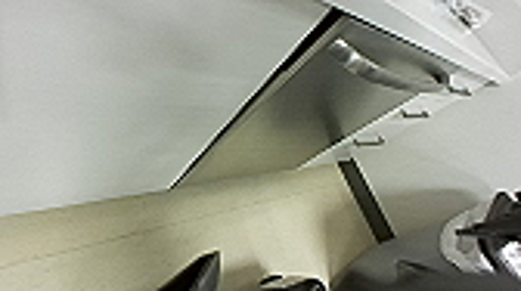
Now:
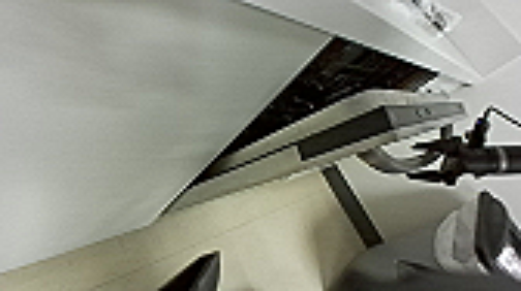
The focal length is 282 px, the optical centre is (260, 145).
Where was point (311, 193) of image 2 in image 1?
[327, 184]
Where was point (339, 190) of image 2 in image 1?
[355, 184]
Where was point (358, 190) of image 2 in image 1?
[373, 186]
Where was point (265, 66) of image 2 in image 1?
[269, 31]
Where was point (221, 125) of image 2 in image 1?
[232, 87]
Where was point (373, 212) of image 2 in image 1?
[388, 210]
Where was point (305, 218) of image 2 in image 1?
[317, 207]
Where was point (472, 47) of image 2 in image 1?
[502, 46]
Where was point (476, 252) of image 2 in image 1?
[479, 244]
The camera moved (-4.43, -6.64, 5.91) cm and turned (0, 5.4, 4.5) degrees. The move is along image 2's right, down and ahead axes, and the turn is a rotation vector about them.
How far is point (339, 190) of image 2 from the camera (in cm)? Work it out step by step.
Match in image 1: (355, 184)
Lens distortion: small
With the camera's turn undone = (355, 184) rotated by (0, -5.4, -4.5) degrees = (329, 177)
Parallax in y = 177 − 190 = -13 px
Pixels from centre = 177 − 145 = 32 px
Depth = (focal length × move down − pixels from centre × move ahead) / parallax = (282 × (-6.64) − 32 × 5.91) / (-13) = (-1872.48 − 189.12) / (-13) = -2061.6 / (-13) = 158.6 cm
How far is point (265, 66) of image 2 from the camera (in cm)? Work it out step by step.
Match in image 1: (269, 31)
Lens distortion: small
With the camera's turn undone = (269, 31) rotated by (0, -5.4, -4.5) degrees = (233, 31)
Parallax in y = 31 − 66 = -35 px
Pixels from centre = 31 − 145 = -114 px
Depth = (focal length × move down − pixels from centre × move ahead) / parallax = (282 × (-6.64) − (-114) × 5.91) / (-35) = (-1872.48 − (-673.74)) / (-35) = -1198.74 / (-35) = 34.2 cm
